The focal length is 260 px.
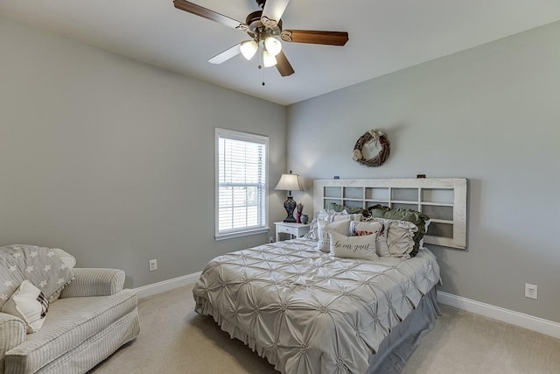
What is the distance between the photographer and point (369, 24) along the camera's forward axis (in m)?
2.27

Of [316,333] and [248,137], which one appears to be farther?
[248,137]

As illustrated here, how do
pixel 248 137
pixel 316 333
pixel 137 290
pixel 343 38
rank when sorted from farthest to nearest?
1. pixel 248 137
2. pixel 137 290
3. pixel 343 38
4. pixel 316 333

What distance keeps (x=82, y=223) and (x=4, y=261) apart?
2.54ft

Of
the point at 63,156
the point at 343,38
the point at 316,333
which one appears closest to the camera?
the point at 316,333

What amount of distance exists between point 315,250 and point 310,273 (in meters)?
0.67

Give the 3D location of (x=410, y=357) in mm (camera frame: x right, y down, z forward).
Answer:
(992, 1294, 1977)

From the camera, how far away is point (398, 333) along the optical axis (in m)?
2.02

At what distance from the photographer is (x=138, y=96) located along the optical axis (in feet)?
9.71

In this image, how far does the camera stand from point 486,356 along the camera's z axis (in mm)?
1992

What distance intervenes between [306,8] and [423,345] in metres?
2.86

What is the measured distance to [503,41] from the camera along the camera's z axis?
2.49 meters

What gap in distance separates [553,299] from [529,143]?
140 cm

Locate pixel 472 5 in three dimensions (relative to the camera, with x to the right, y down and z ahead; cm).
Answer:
(150, -141, 203)

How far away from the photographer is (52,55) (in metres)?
2.43

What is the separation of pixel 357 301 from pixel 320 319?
313 mm

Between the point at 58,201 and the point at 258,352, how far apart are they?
7.53 ft

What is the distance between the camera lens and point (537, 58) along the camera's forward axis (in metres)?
2.35

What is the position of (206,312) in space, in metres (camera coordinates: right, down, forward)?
(-0.68, 1.17, 2.43)

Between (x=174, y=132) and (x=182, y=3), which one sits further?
(x=174, y=132)

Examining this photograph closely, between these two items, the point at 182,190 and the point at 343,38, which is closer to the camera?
the point at 343,38

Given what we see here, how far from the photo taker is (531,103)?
2.39 meters

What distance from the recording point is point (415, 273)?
2242mm
